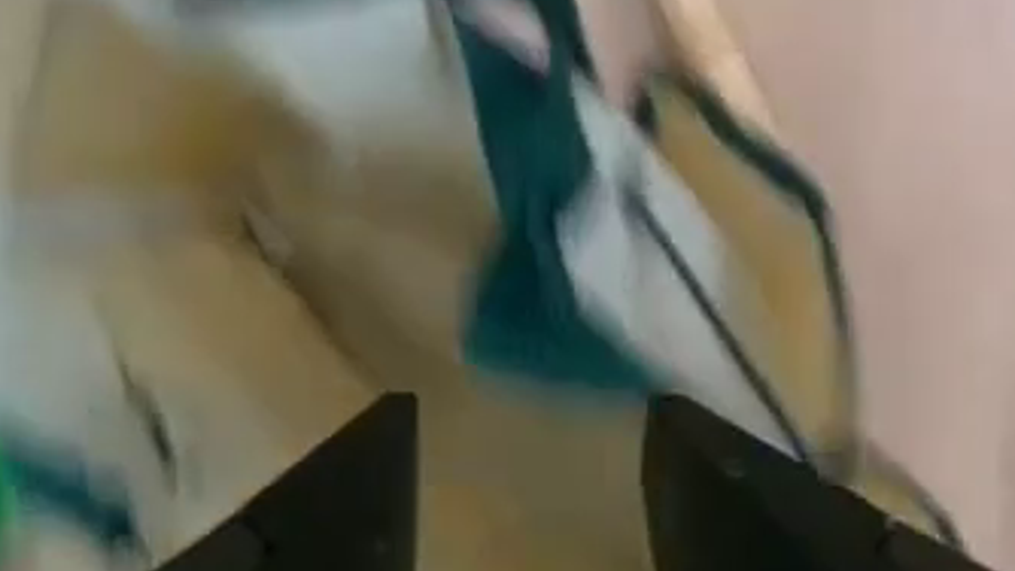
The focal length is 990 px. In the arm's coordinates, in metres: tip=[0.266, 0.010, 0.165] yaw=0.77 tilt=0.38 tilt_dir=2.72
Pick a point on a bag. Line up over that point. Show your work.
Bag: at (281, 226)
Where the gripper would land: (563, 330)
Offset right in the picture ≈ -0.078 m
Offset up in the picture ≈ 0.029 m
Picture right, in the arm's axes = (cos(yaw), sin(yaw)) = (cos(0.77), sin(0.77)) = (0.718, 0.696)
Picture up, in the arm's axes = (-sin(yaw), cos(yaw)) = (-0.696, 0.718)
Move = offset right · picture right + offset up · picture up = -0.078 · (0.718, 0.696) + 0.029 · (-0.696, 0.718) = (-0.076, -0.033) m
New position = tip + move = (0.266, 0.010) + (-0.076, -0.033) = (0.190, -0.023) m
Distance to move = √((-0.076)² + (-0.033)²) = 0.083 m
Lined up to begin with (within 0.02 m)? 0.083 ≥ 0.02, so no
